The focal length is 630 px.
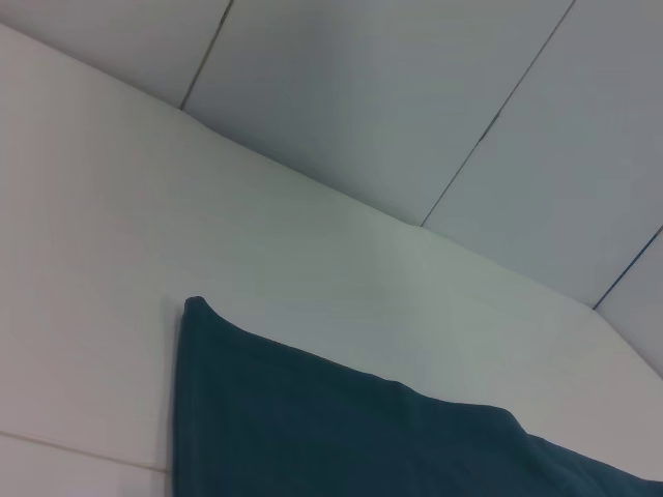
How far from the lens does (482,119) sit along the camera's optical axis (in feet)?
2.929

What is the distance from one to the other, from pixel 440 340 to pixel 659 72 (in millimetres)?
575

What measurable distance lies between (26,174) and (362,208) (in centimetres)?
49.1

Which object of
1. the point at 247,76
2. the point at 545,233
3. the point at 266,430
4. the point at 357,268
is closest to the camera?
the point at 266,430

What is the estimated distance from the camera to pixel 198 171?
0.674m

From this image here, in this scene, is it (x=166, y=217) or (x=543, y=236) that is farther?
(x=543, y=236)

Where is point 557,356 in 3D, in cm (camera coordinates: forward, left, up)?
(79.7, -29.2, -13.1)

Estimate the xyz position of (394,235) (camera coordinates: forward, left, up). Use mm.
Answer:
(859, -95, 23)

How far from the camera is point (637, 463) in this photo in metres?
0.643

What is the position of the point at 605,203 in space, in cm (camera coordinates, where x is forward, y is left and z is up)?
(101.4, -44.7, 7.9)

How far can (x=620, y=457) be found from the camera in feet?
2.068

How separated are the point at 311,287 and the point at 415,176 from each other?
0.394 metres

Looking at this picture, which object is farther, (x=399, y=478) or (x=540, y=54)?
(x=540, y=54)

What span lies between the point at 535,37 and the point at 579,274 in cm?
42.6

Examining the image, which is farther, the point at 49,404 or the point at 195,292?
the point at 195,292

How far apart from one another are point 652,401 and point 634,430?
0.519 feet

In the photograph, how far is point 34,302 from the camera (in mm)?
365

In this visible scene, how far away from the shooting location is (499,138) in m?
0.913

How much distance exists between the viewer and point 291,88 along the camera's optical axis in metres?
0.817

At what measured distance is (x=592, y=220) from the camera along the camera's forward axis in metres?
1.024

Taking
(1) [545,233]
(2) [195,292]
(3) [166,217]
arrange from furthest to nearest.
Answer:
(1) [545,233]
(3) [166,217]
(2) [195,292]

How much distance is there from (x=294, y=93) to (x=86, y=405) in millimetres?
580

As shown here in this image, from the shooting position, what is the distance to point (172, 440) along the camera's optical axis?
13.03 inches
